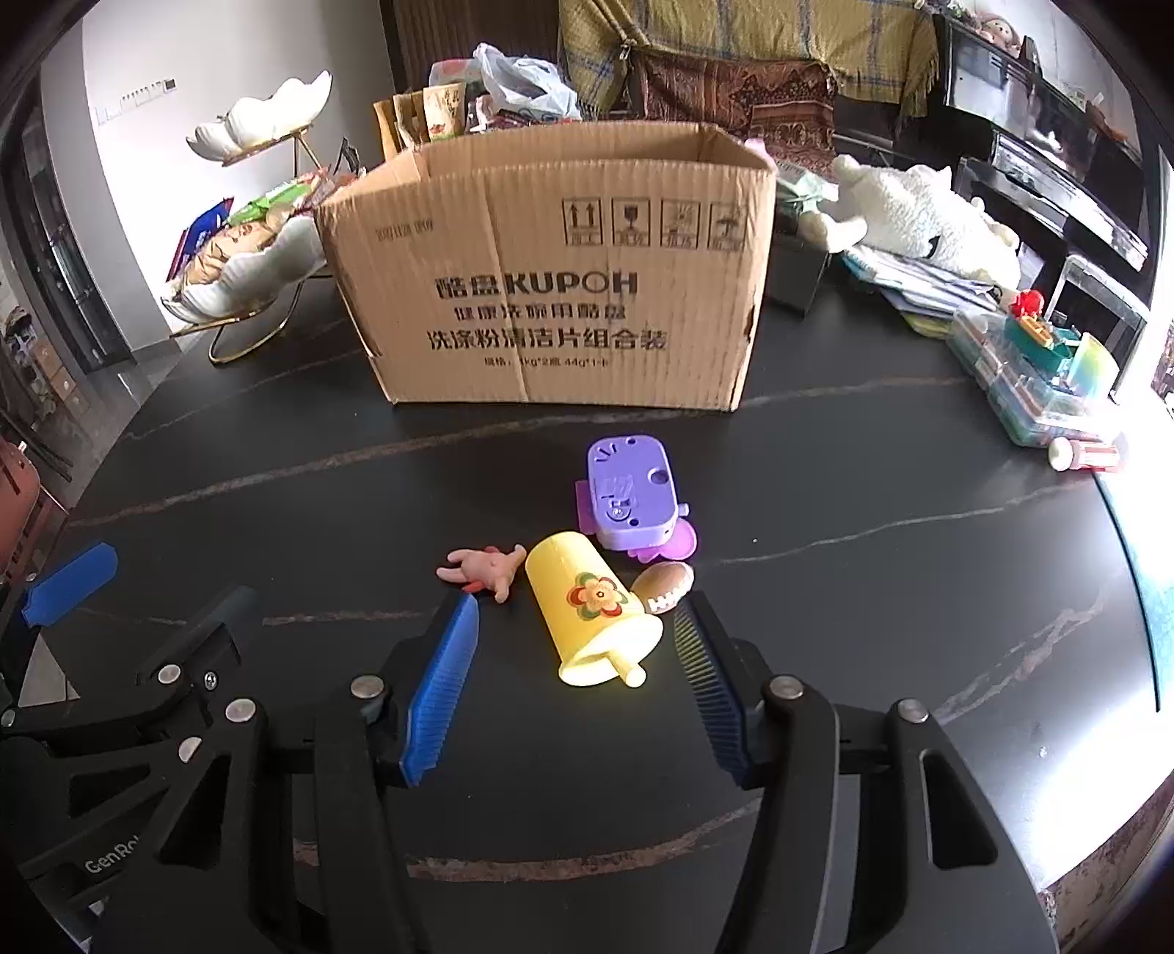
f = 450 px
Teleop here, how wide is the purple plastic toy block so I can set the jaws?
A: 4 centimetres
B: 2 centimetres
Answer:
A
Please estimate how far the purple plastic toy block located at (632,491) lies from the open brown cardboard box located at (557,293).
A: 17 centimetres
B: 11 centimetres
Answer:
B
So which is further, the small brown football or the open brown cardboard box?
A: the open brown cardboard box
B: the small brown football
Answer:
A
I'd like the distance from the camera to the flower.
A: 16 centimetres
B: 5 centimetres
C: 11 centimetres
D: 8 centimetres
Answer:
A
